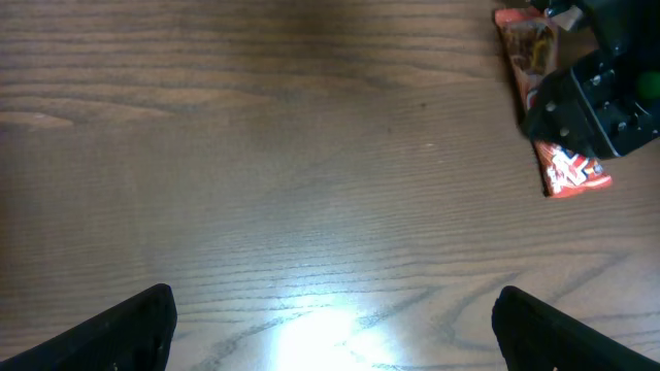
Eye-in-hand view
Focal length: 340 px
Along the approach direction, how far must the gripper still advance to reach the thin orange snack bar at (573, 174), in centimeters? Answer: Approximately 20.1 centimeters.
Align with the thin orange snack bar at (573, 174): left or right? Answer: Right.
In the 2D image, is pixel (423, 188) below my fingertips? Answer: No.
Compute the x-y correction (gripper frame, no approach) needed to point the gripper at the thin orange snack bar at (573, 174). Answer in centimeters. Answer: 21.6 centimeters right, then 4.9 centimeters down.
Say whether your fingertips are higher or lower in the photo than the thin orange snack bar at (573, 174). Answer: Lower.
